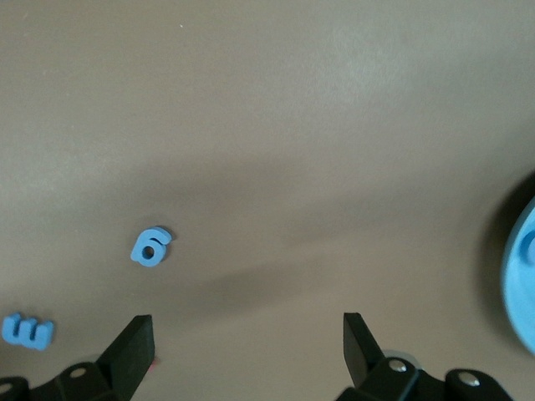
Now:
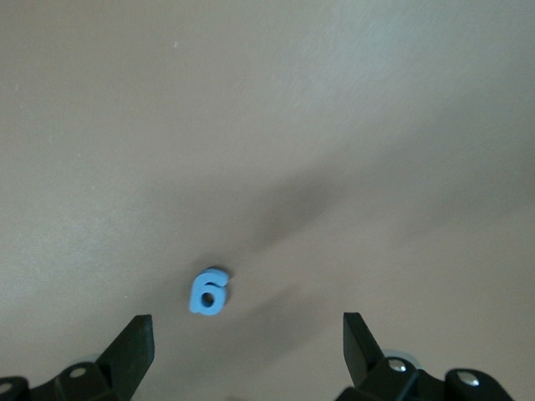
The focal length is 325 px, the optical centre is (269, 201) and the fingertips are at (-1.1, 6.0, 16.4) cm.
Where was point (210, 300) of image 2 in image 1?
[150, 254]
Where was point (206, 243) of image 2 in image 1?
[161, 204]
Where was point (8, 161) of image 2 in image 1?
out of view
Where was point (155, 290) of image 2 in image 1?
[104, 232]
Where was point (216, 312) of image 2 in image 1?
[154, 265]
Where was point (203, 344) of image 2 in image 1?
[134, 290]
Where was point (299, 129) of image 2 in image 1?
[266, 131]
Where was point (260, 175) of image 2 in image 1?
[223, 159]
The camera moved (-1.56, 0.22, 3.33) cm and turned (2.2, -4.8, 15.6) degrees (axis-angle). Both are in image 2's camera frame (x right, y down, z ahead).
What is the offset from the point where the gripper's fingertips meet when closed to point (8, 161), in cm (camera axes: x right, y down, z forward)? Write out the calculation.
Same point in image 1: out of view, so can't triangulate
Estimated depth ≈ 22.2 cm
Right of the camera ≈ -18.1 cm
Down from the camera ≈ -2.8 cm
Offset = (right, down, depth) − fingertips = (-18.1, -2.8, 22.2) − (-1.1, 6.0, 16.4) = (-17.0, -8.8, 5.8) cm
If I closed now, would that point be between the fingertips? no
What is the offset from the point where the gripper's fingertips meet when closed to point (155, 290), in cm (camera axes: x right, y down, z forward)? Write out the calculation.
Same point in image 1: (104, 232)
Lens distortion: small
With the camera's turn undone = (104, 232) rotated by (-2.2, 4.8, -15.6) degrees = (151, 282)
Parallax in y = 282 − 290 = -8 px, too small to triangulate
Estimated depth ≈ 23.7 cm
Right of the camera = (x − centre x) × depth / focal length = (155 − 269) × 23.7 / 325 = -8.3 cm
Down from the camera = (y − centre y) × depth / focal length = (290 − 201) × 23.7 / 325 = 6.5 cm
Offset = (right, down, depth) − fingertips = (-8.3, 6.5, 23.7) − (-1.1, 6.0, 16.4) = (-7.2, 0.5, 7.3) cm
If I closed now, would that point be between the fingertips? no
